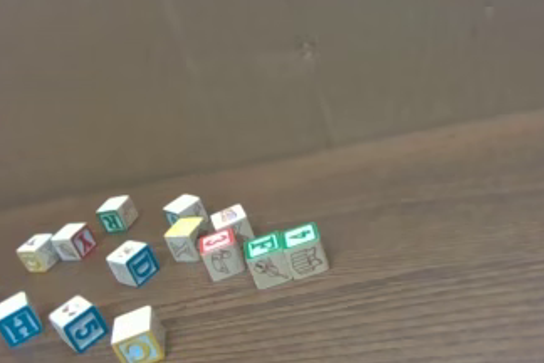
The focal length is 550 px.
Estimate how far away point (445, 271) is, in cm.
38.6
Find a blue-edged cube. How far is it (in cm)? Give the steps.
Position in the image: (15, 318)
Edge pixels: (5, 299), (25, 339)
Span in the image = sqrt((25 - 5)^2 + (339 - 299)^2) = 45 px
Real span: about 4.1 cm
Depth = focal length * real span / span in the image = 550 * 4.1 / 45 = 50.1 cm
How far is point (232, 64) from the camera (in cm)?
63.1
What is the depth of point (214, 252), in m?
0.458
